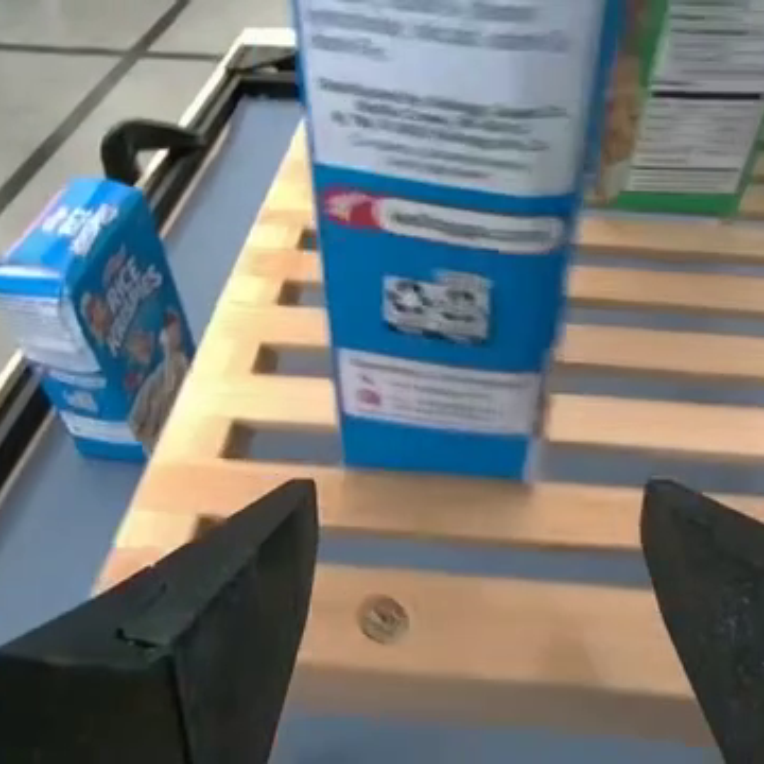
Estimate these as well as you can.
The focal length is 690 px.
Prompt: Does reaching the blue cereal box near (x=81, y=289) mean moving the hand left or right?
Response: left

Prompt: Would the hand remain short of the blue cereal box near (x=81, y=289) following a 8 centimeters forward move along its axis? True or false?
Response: True

